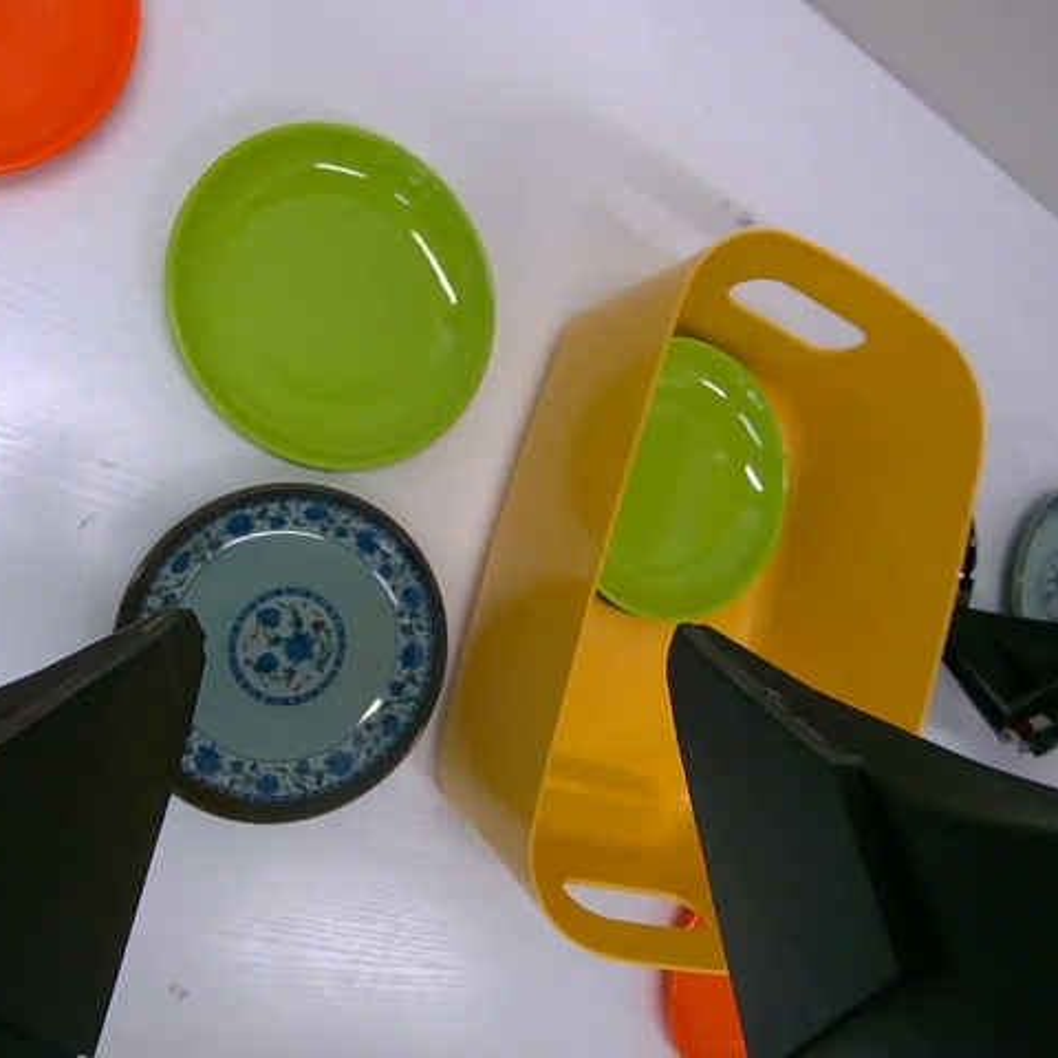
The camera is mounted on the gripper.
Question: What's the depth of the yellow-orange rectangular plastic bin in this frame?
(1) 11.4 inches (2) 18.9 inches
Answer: (2)

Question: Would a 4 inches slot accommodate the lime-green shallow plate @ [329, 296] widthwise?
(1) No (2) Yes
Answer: (1)

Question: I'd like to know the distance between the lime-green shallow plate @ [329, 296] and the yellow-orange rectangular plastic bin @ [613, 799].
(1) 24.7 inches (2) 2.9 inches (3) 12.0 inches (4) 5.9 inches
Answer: (3)

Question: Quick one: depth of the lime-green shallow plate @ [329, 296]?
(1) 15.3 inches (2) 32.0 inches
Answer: (1)

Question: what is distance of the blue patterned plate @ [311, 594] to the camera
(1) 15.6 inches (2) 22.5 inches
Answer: (1)

